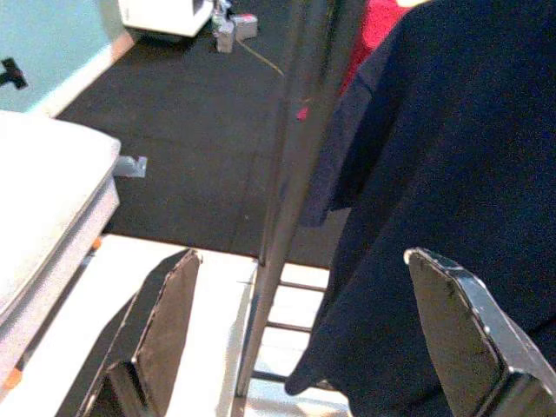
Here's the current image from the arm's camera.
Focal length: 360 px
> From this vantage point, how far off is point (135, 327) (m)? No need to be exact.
About 0.07 metres.
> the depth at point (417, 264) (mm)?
About 108 millimetres.
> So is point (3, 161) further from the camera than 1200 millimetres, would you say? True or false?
False.
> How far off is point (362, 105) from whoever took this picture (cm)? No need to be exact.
About 37 centimetres.
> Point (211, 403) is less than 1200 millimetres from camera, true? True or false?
True.
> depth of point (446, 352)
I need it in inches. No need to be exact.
About 3 inches.
